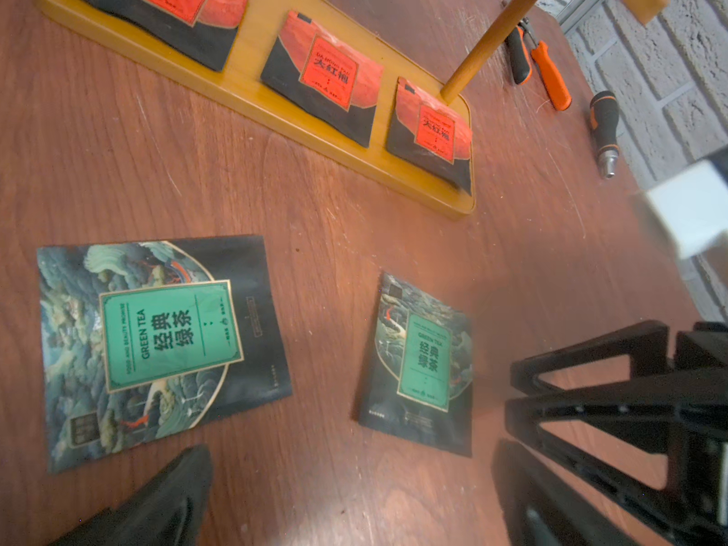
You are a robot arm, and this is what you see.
L/R of the green-fronted square sachet @ x=168, y=326 w.r.t. gripper: Left.
forward fingertip travel left to the green-fronted square sachet @ x=168, y=326: 4.9 centimeters.
tool-frame up/down offset to the green-fronted square sachet @ x=168, y=326: 1.1 centimeters up.
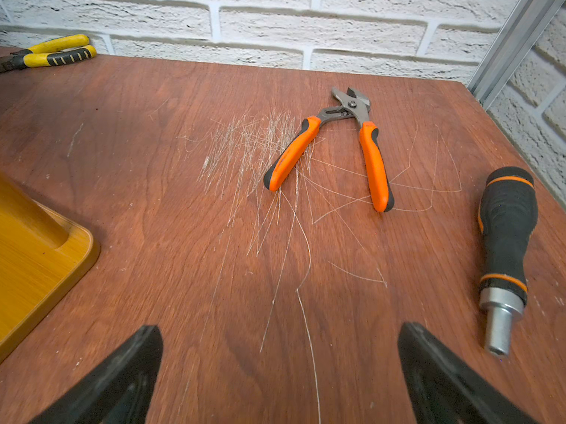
L/R of the screwdriver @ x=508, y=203 w.r.t. gripper: Right.
forward fingertip travel left to the screwdriver: 12.1 centimeters.
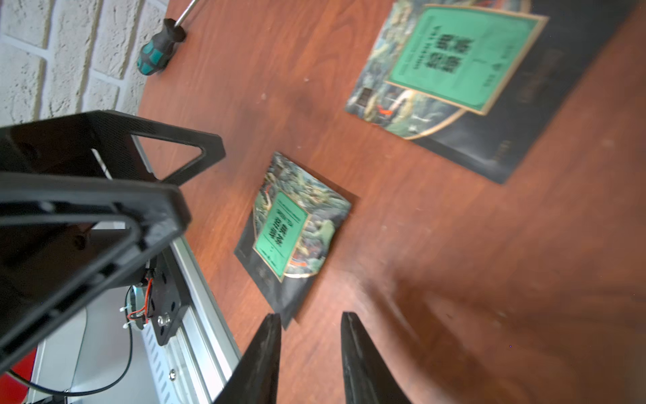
L/R of the teal screwdriver w.r.t. gripper: Left.
forward fingertip travel left to the teal screwdriver: 29.2 centimeters.
